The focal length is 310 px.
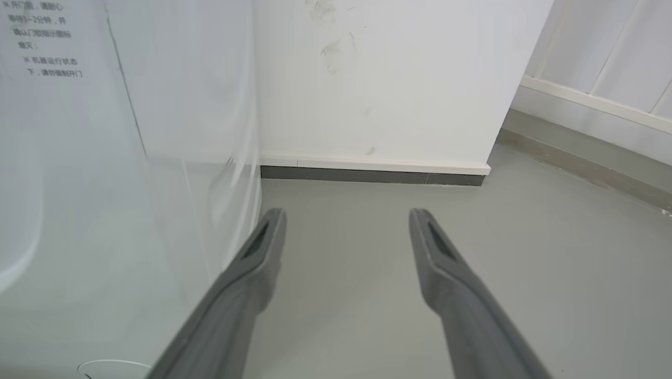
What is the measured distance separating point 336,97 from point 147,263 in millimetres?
664

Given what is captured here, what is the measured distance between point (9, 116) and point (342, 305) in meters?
0.549

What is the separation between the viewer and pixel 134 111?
0.196m

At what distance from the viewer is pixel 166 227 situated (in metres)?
0.251

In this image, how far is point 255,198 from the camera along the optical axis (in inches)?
29.57

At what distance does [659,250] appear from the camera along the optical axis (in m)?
0.802

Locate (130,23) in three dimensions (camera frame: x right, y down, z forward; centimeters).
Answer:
(-12.2, -9.9, 18.7)

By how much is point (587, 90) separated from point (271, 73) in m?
1.228

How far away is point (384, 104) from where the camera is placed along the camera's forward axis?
845mm

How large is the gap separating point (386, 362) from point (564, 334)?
0.372 m

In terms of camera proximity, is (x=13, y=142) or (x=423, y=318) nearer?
(x=13, y=142)

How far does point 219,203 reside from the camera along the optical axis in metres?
0.414

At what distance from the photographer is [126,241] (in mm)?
252

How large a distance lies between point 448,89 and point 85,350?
885 millimetres

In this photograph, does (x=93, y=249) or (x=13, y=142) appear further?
(x=93, y=249)

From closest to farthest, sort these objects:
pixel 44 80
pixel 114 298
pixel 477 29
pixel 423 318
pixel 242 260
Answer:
pixel 242 260 < pixel 44 80 < pixel 114 298 < pixel 423 318 < pixel 477 29

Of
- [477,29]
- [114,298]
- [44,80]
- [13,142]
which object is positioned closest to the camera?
[44,80]

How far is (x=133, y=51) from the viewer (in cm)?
19.1

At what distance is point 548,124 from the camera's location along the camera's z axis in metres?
1.330

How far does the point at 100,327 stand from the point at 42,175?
0.646 feet

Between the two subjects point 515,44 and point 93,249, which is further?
point 515,44

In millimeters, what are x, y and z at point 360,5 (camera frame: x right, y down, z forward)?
(57, -418, 717)

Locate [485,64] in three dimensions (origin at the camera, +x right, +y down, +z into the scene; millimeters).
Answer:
(383, -320, 794)
